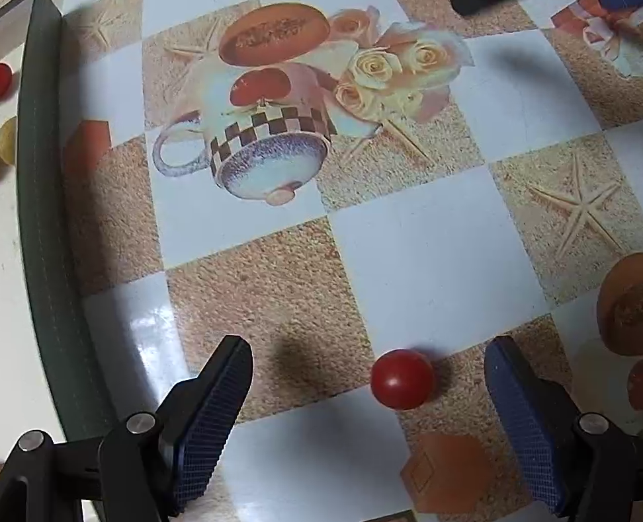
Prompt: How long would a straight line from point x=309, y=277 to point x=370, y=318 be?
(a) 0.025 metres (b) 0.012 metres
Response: a

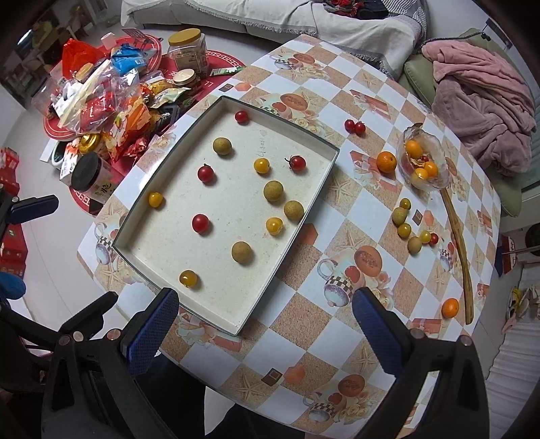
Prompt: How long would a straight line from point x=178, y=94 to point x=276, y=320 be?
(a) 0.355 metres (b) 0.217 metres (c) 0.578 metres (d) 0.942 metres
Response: c

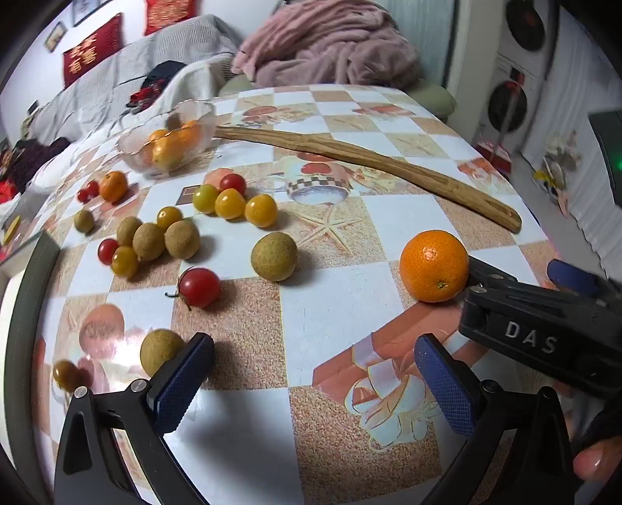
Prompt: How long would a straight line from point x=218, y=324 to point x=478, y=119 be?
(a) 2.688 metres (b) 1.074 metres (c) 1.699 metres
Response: c

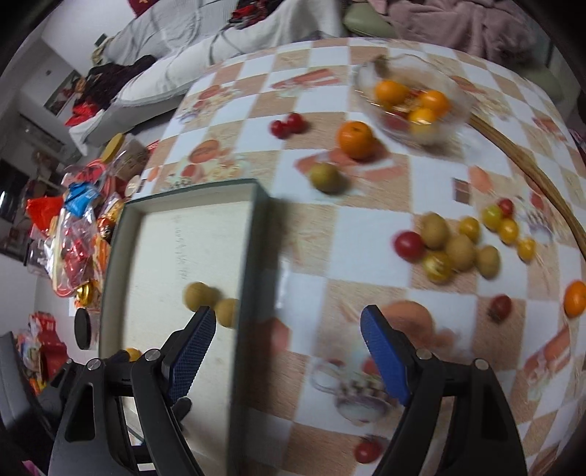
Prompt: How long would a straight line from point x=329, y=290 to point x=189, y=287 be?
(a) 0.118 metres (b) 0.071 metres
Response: a

